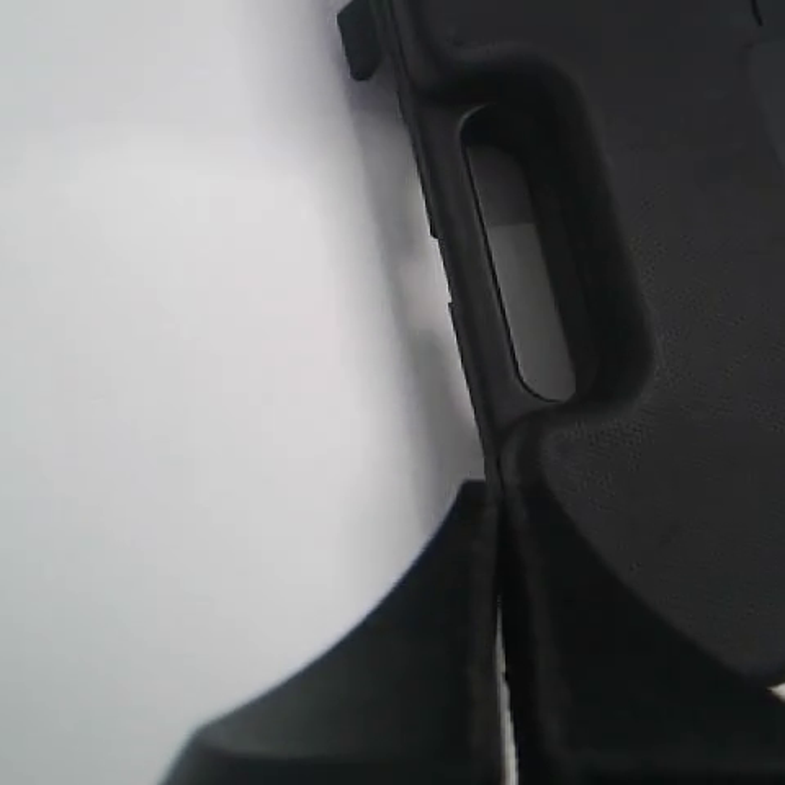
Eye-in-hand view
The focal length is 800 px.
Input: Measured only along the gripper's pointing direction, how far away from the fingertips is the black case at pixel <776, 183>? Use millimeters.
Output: Estimated 146mm.
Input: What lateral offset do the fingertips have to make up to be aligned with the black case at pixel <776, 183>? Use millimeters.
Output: Close to 83mm right.
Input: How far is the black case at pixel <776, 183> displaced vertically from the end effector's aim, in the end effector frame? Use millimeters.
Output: Approximately 35mm up.
